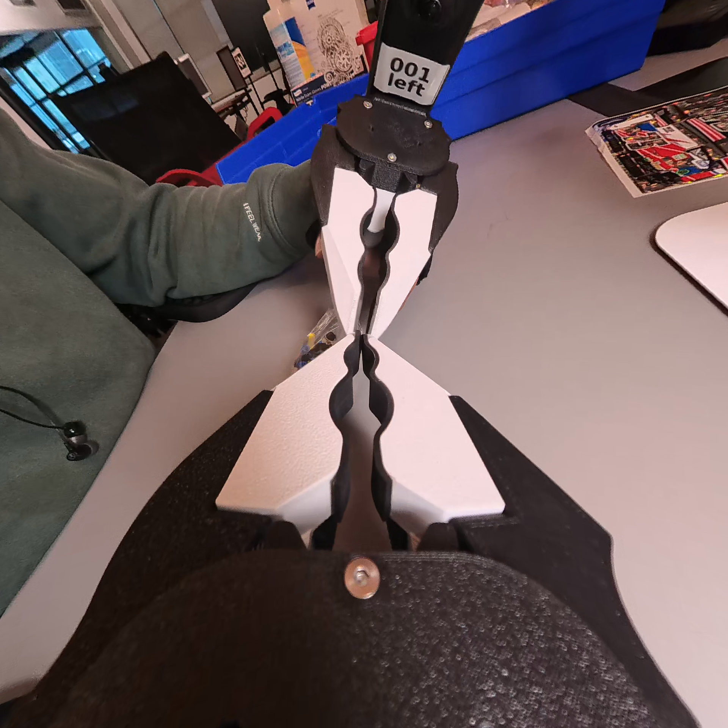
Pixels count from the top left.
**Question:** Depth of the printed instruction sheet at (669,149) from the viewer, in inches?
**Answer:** Approx. 10.7 in

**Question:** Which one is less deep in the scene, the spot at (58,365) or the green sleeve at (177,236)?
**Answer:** The spot at (58,365)

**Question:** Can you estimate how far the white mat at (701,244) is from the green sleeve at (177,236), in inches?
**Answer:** Approx. 17.7 in

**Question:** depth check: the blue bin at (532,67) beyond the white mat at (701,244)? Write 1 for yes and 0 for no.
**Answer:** 1

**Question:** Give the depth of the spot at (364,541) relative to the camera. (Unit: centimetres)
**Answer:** Approx. 15.7 cm

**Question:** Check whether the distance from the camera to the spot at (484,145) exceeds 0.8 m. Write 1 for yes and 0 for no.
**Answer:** 0

